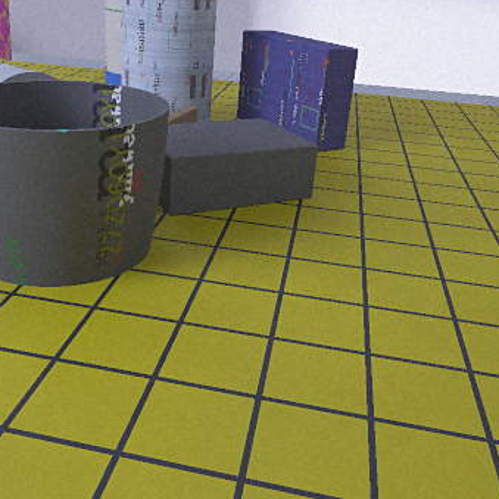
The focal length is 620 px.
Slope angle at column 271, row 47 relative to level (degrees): 90
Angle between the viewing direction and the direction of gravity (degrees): 65
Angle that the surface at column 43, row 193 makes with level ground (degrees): 85
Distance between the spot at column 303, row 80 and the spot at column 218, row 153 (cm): 14.4
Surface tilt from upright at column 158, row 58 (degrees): 0
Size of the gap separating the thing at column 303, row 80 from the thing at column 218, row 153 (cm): 5.4
